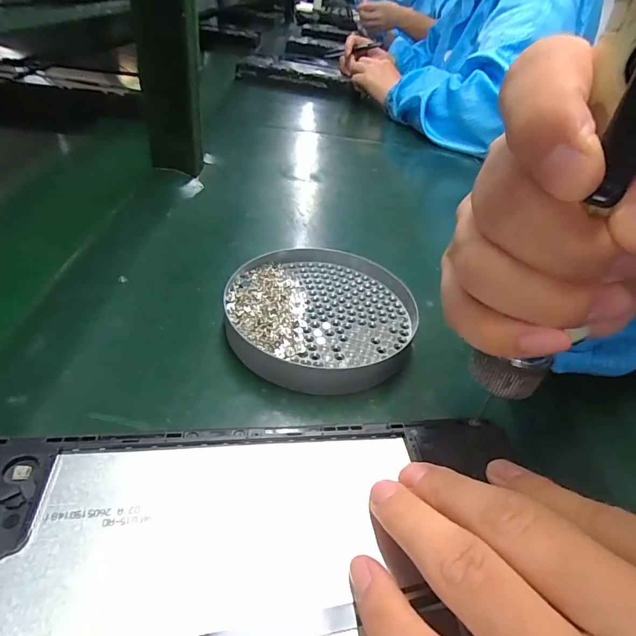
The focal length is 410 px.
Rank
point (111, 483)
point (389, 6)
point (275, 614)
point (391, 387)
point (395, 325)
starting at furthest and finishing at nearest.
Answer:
point (389, 6), point (395, 325), point (391, 387), point (111, 483), point (275, 614)

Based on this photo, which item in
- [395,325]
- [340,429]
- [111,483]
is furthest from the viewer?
[395,325]

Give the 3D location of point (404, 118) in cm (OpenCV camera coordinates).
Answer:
(13.9, -32.1, 66.5)

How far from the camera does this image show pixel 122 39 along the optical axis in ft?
3.871

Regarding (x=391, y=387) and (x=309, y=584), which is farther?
(x=391, y=387)

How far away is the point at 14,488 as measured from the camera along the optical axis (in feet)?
0.434

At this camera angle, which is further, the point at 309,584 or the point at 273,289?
the point at 273,289

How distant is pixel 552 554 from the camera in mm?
100

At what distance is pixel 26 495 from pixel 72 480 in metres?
0.013

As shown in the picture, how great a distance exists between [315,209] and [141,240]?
6.22 inches

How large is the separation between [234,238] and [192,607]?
0.257m

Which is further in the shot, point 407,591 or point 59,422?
point 59,422

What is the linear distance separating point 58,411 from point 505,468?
190 millimetres

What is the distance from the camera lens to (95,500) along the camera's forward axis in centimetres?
13.7

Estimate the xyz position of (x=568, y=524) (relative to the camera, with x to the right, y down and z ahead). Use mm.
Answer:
(63, 52, 104)

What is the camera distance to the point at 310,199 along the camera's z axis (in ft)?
1.311

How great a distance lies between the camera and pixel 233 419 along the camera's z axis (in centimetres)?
19.8

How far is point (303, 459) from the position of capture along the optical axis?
163 millimetres

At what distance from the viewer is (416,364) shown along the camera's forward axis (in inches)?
9.55

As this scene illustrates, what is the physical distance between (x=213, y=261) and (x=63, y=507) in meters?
0.195

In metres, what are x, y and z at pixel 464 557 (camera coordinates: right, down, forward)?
(0.038, 0.062, 0.108)

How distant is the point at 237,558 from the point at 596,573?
3.90 inches

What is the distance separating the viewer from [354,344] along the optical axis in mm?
231
